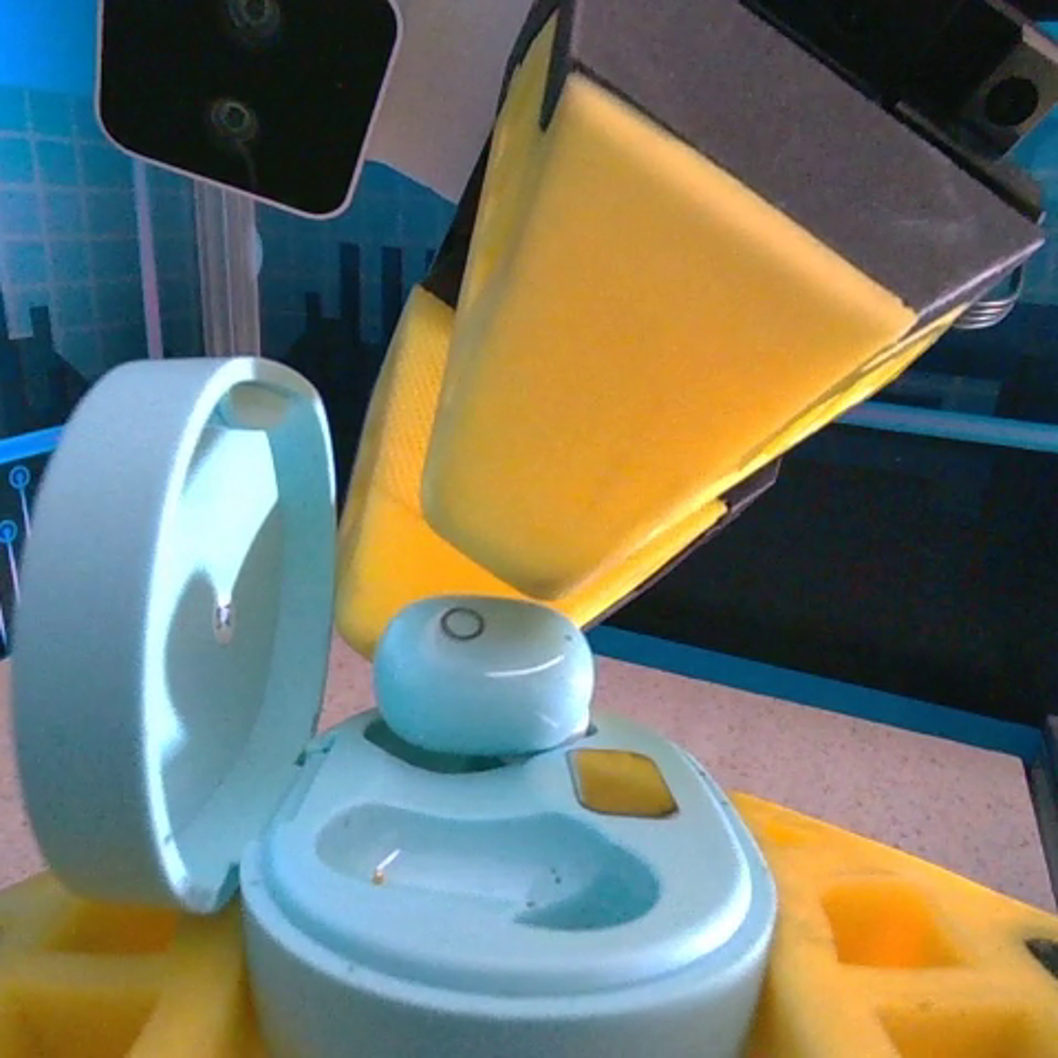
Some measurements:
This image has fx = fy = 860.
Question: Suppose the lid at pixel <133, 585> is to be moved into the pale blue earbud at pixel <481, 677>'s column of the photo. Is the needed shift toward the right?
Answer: yes

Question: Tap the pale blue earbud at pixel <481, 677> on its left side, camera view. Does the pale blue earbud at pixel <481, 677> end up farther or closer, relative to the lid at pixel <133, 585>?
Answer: farther

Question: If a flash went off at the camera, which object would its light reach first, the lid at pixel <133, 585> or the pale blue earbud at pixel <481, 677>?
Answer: the lid

